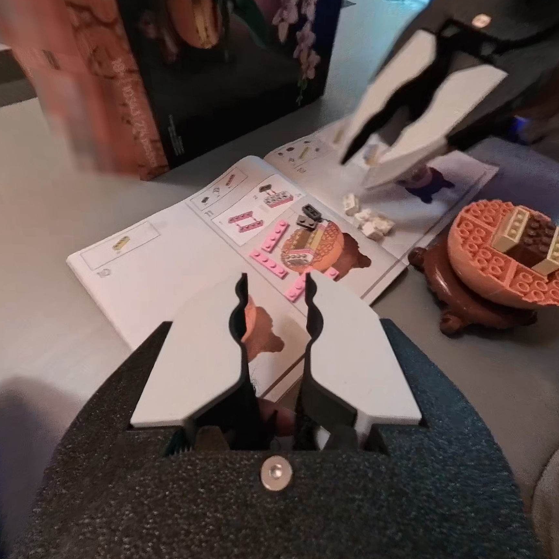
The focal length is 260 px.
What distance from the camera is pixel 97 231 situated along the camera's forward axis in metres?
0.21

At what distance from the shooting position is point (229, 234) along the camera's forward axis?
21.9 cm

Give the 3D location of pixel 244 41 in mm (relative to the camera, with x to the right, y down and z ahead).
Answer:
(-30, -199, 230)

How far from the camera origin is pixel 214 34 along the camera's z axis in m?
0.21

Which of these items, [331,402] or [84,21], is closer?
[331,402]

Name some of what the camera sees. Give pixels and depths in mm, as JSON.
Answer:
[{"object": "instruction booklet", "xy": [174, 250], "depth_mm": 205}, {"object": "tabletop", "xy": [50, 250], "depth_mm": 194}]

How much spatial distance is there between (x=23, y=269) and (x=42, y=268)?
0.01m

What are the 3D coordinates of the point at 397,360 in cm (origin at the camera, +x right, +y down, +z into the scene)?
(3.5, 2.4, 7.7)

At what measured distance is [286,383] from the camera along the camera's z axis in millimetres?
159

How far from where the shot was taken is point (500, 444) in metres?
0.15

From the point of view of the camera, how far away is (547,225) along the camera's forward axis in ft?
0.52

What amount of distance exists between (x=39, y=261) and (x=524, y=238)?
315 mm

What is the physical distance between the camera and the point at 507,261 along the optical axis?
15.8cm

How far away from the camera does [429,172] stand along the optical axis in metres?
0.29

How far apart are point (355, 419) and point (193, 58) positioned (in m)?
0.27

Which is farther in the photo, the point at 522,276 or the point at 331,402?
the point at 522,276

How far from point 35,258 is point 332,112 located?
34.7 centimetres

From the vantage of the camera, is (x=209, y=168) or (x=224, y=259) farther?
(x=209, y=168)
